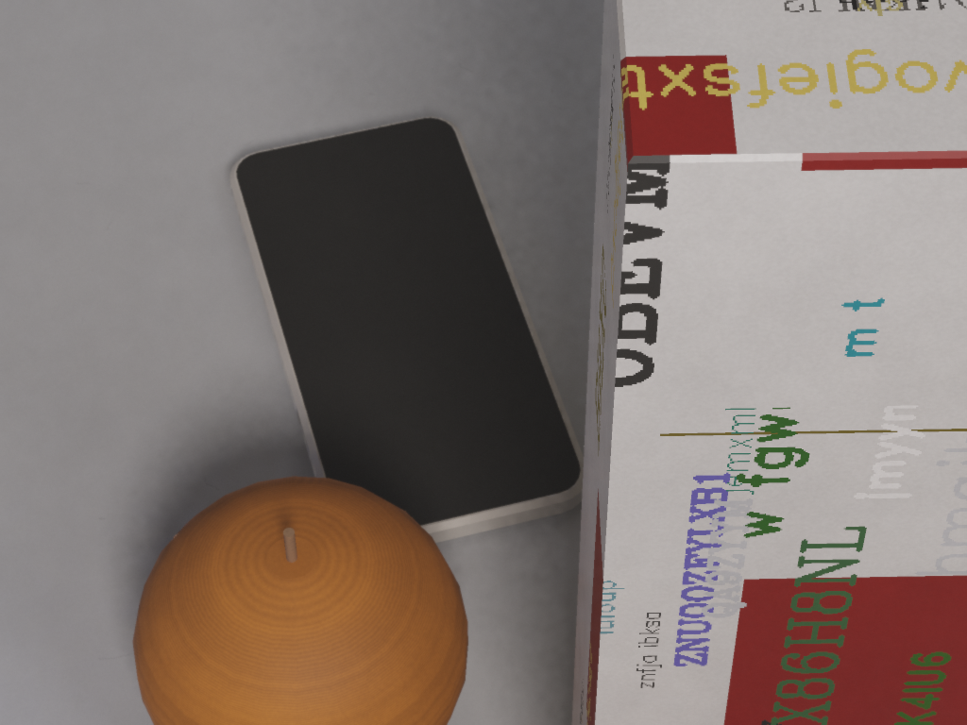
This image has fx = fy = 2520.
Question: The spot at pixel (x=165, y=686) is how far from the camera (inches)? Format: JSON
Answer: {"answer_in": 22.5}

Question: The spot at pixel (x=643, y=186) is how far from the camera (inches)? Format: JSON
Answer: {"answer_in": 14.6}

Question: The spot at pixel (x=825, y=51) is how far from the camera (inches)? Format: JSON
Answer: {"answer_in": 14.9}

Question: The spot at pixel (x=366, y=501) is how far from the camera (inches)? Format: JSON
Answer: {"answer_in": 23.1}

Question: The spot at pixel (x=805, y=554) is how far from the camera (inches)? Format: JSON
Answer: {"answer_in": 17.7}

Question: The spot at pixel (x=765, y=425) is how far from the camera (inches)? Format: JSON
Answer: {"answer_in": 16.4}

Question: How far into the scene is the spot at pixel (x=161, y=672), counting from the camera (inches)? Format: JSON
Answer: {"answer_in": 22.5}

